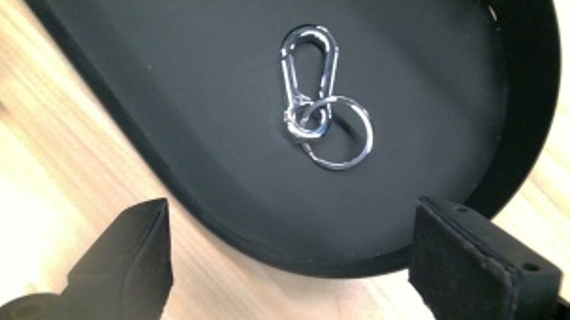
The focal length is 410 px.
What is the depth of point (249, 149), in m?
0.173
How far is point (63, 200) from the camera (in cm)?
17.5
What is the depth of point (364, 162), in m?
0.172
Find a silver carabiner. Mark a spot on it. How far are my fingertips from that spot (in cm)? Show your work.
Where the fingertips would meet: pixel (287, 224), depth: about 11.2 cm
Silver carabiner: pixel (309, 34), depth: about 17.3 cm
Ahead = object depth - fingertip depth = 17.3 - 11.2 = 6.1 cm
Right of the fingertips: about 1.4 cm
Down from the fingertips: about -7.7 cm
Distance = sqrt(ahead^2 + right^2 + down^2) = sqrt(6.1^2 + 1.4^2 + (-7.7)^2) = 9.9 cm
